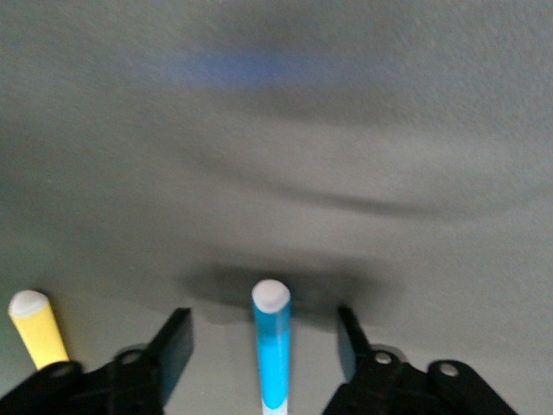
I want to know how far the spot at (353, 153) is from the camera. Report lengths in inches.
~4.0 inches
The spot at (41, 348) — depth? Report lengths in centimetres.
~17.7 centimetres
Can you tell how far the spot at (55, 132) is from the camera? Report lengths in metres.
~0.111 metres
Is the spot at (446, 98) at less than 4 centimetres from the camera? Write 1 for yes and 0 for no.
0
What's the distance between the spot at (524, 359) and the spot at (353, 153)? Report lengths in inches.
~5.2 inches
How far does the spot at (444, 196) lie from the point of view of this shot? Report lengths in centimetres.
~10.6 centimetres
